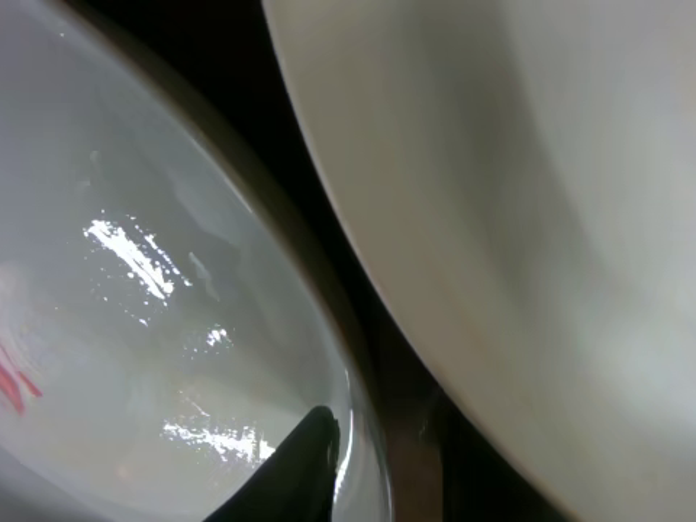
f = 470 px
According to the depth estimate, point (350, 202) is 9 cm from the camera.
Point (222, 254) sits 10 cm from the camera.
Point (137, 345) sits 12 cm from the camera.
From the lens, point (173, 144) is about 9 cm away.
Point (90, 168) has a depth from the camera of 10 cm.
